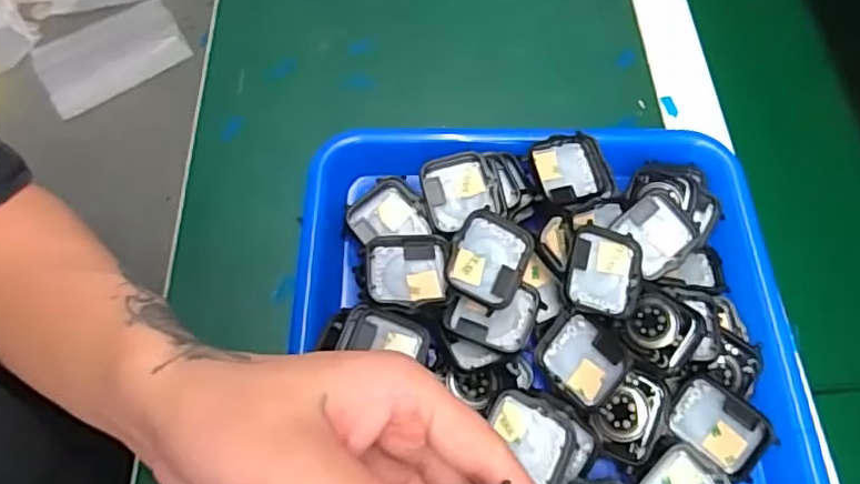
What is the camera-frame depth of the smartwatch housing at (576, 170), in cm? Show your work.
Opposite edges: (556, 135), (584, 206)
Physical size across the view ~ 4.2 cm
Size in the image = sqrt((584 - 556)**2 + (206 - 135)**2) = 76 px
Focal length ~ 630 px
Distance from the camera = focal length * physical size / size in the image = 630 * 4.2 / 76 = 34.8 cm
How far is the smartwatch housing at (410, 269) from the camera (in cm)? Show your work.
Opposite edges: (363, 273), (445, 273)
Physical size across the view ~ 4.1 cm
Size in the image = 445 - 363 = 82 px
Distance from the camera = focal length * physical size / size in the image = 630 * 4.1 / 82 = 31.5 cm
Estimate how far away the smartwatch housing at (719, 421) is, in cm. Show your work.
Opposite edges: (677, 397), (760, 455)
Physical size across the view ~ 4.8 cm
Size in the image = sqrt((760 - 677)**2 + (455 - 397)**2) = 101 px
Distance from the camera = focal length * physical size / size in the image = 630 * 4.8 / 101 = 29.9 cm
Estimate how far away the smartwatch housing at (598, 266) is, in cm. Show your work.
Opposite edges: (602, 228), (603, 318)
Physical size across the view ~ 4.6 cm
Size in the image = sqrt((603 - 602)**2 + (318 - 228)**2) = 90 px
Distance from the camera = focal length * physical size / size in the image = 630 * 4.6 / 90 = 32.2 cm
